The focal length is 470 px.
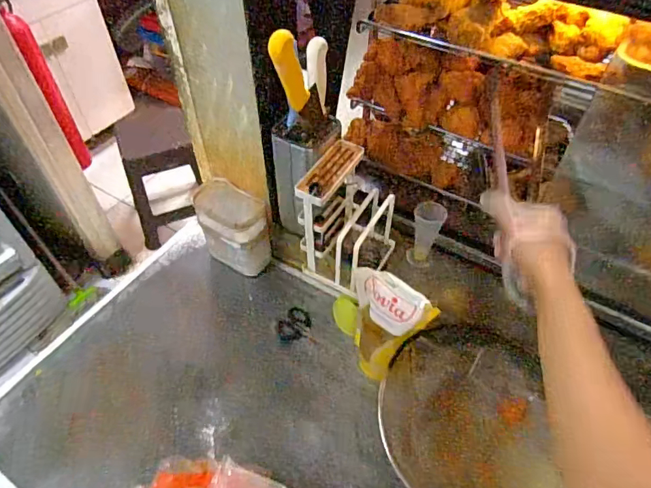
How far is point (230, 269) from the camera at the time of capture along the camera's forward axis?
1.002 metres

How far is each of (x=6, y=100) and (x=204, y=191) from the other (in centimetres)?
84.6

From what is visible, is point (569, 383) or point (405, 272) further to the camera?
point (405, 272)

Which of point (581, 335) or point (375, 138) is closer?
point (581, 335)

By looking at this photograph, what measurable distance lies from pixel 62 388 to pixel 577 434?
2.603ft

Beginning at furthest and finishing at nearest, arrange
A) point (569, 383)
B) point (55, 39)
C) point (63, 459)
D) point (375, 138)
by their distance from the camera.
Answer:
1. point (55, 39)
2. point (375, 138)
3. point (63, 459)
4. point (569, 383)

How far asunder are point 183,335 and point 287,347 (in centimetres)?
19.9

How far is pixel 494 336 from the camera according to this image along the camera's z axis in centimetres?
78.5

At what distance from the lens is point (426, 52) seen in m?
0.862

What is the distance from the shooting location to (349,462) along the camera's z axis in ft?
2.465

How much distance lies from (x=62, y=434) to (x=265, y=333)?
0.372 metres

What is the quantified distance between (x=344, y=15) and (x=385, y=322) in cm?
52.9

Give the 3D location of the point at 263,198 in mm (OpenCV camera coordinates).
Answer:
(-120, -88, 902)

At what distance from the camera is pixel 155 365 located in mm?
839

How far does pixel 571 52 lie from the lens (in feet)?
2.430

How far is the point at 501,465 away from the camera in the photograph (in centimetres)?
70.9

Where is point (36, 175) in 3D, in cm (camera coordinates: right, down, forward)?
(-98.9, -23.4, 160.0)

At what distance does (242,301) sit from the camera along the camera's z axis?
952 millimetres

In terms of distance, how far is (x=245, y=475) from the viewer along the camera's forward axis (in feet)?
2.078

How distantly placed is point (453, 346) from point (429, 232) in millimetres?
209

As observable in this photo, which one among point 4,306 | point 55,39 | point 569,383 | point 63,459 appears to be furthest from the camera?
point 55,39

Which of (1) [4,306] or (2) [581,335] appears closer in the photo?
(2) [581,335]

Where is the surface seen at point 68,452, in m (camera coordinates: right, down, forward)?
(-0.417, 0.338, 0.757)
